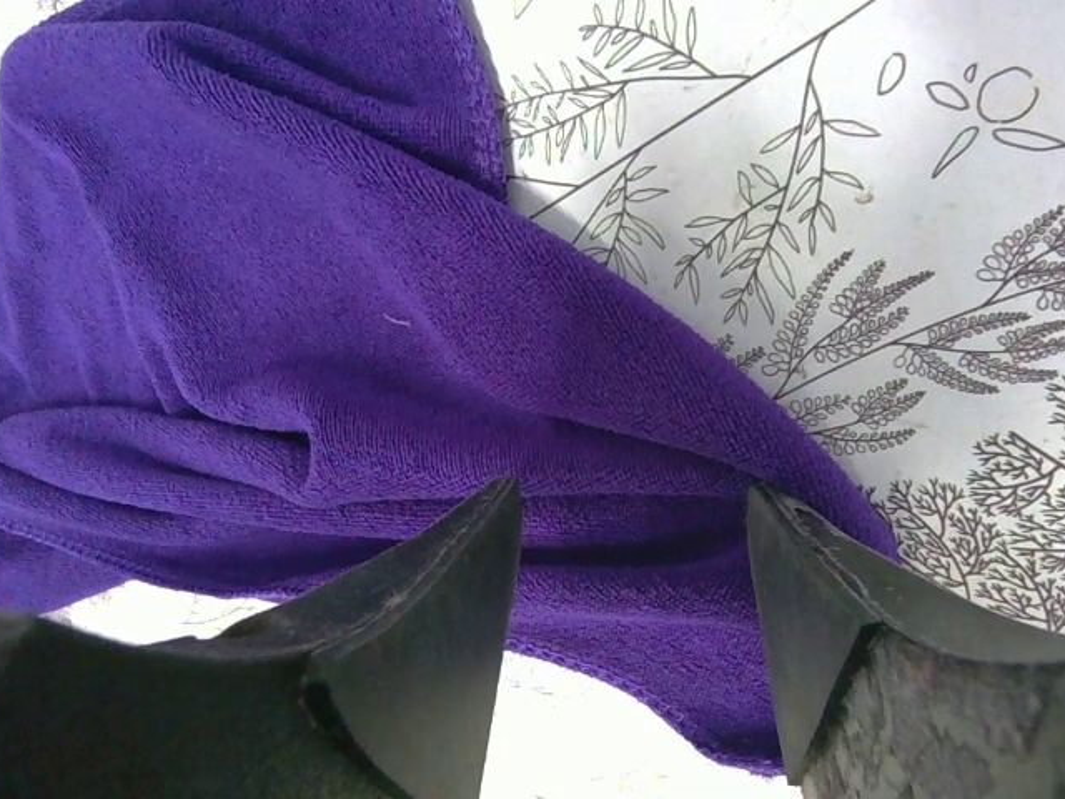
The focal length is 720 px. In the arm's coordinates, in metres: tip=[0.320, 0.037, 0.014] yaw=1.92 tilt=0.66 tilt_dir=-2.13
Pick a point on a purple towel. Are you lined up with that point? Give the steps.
Purple towel: at (290, 342)
Going straight down, the gripper lands at: (647, 478)
Error right in the image ≈ -0.104 m
Error up in the image ≈ 0.018 m
Image right, in the arm's axes = (cos(yaw), sin(yaw)) = (cos(1.92), sin(1.92)) = (-0.342, 0.940)
Image up, in the arm's axes = (-sin(yaw), cos(yaw)) = (-0.940, -0.342)
Move = error right · image right + error up · image up = -0.104 · (-0.342, 0.940) + 0.018 · (-0.940, -0.342) = (0.019, -0.104) m
New position = tip + move = (0.320, 0.037) + (0.019, -0.104) = (0.339, -0.067) m
Length of the move = √(0.019² + (-0.104)²) = 0.106 m
Lined up (within 0.02 m)? 0.106 ≥ 0.02, so no
